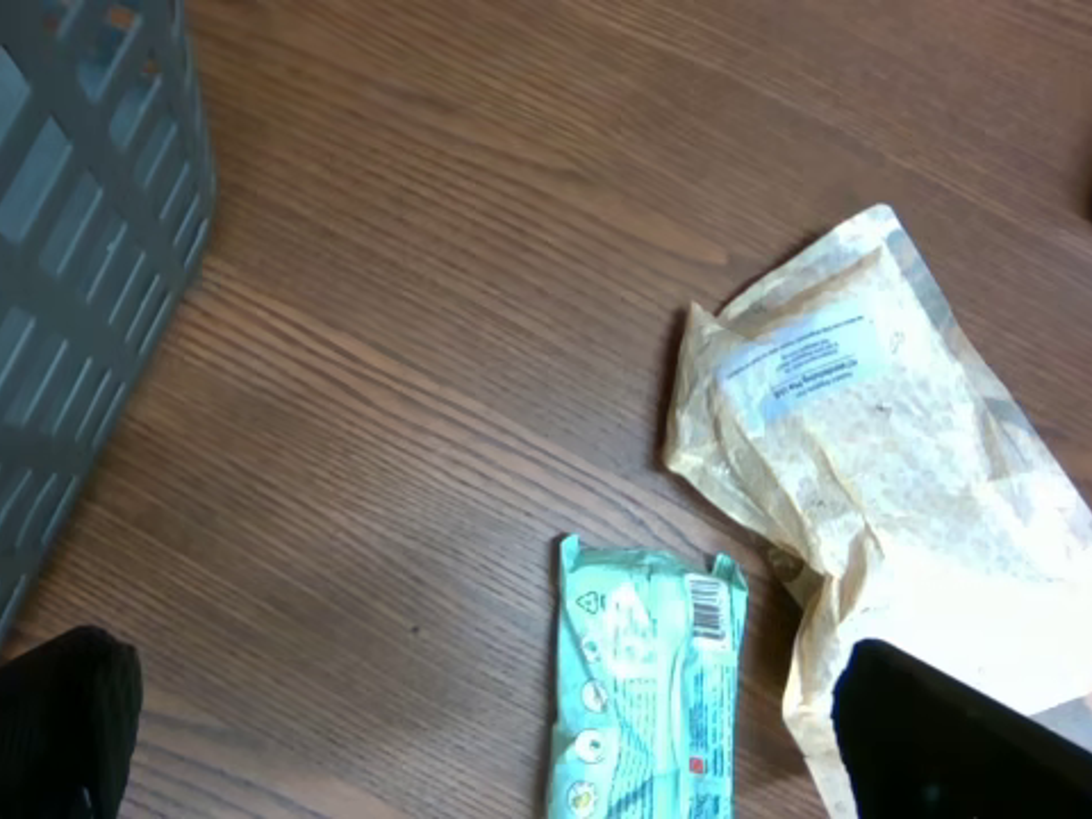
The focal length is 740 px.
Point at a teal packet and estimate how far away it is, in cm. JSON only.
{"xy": [649, 629], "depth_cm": 29.3}
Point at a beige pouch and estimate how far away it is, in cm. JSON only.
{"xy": [851, 435], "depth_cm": 29.0}
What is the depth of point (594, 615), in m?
0.295
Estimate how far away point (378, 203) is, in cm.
33.8
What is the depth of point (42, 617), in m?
0.291
